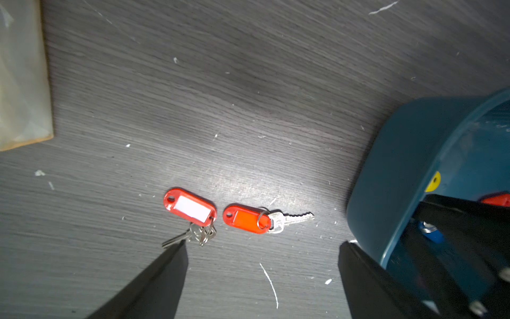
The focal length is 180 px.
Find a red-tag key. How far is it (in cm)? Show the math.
Position in the image: (183, 203)
Edge pixels: (165, 195), (215, 219)
Span in the image = √((215 - 165)² + (219 - 195)²) = 55 px
True span ≈ 4.8 cm
Depth = focal length × true span / span in the image = 180 × 4.8 / 55 = 15.7 cm
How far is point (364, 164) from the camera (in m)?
0.17
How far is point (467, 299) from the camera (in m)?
0.09
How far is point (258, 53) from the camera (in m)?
0.13
